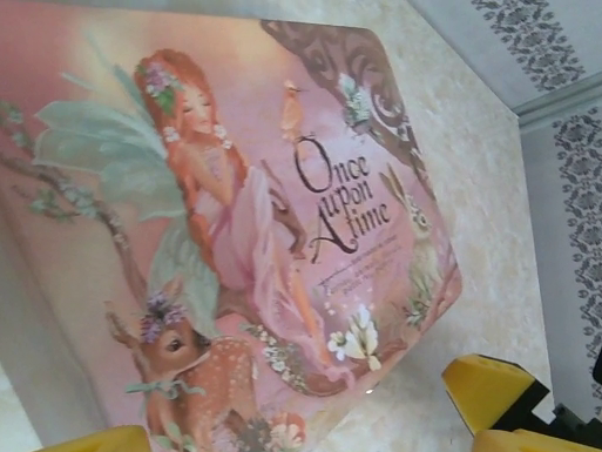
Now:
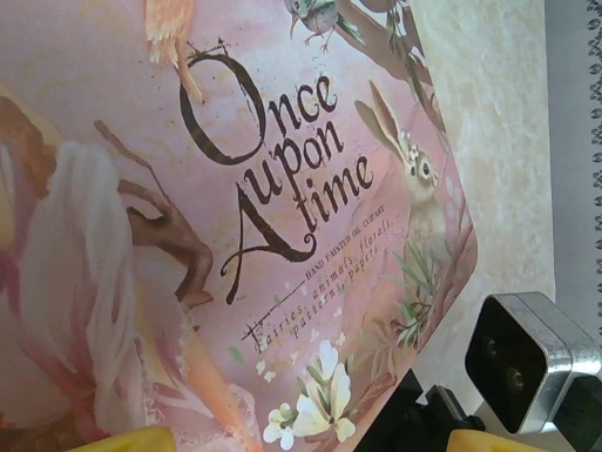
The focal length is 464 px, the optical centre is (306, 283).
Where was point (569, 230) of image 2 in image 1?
[558, 319]
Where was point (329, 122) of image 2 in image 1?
[364, 181]
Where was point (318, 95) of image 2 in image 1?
[359, 166]
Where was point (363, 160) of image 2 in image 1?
[383, 205]
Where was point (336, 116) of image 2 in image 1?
[368, 179]
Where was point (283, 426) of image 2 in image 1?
[338, 345]
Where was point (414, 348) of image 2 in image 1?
[418, 330]
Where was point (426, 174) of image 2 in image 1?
[423, 223]
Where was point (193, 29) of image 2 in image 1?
[300, 125]
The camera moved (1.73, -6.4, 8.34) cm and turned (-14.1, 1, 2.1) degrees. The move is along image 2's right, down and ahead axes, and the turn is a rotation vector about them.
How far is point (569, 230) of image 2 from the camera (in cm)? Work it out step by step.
In image 1: (558, 319)
Lens distortion: small
With the camera's turn undone = (558, 319) rotated by (14.1, -1, -2.1) degrees = (550, 195)
Parallax in y = 195 - 230 = -35 px
Pixels from centre = 195 - 283 = -88 px
Depth = (focal length * move down - pixels from centre * move ahead) / parallax = (464 * (-6.4) - (-88) * 8.34) / (-35) = (-2969.6 - (-733.92)) / (-35) = -2235.68 / (-35) = 63.9 cm
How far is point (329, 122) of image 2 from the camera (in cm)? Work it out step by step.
In image 1: (364, 181)
Lens distortion: small
With the camera's turn undone = (364, 181) rotated by (14.1, -1, -2.1) degrees = (354, 50)
Parallax in y = 50 - 122 = -72 px
Pixels from centre = 50 - 283 = -233 px
Depth = (focal length * move down - pixels from centre * move ahead) / parallax = (464 * (-6.4) - (-233) * 8.34) / (-72) = (-2969.6 - (-1943.22)) / (-72) = -1026.38 / (-72) = 14.3 cm
